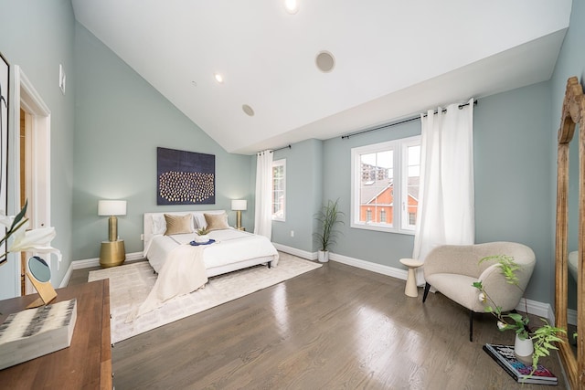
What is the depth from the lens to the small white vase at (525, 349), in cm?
166.7
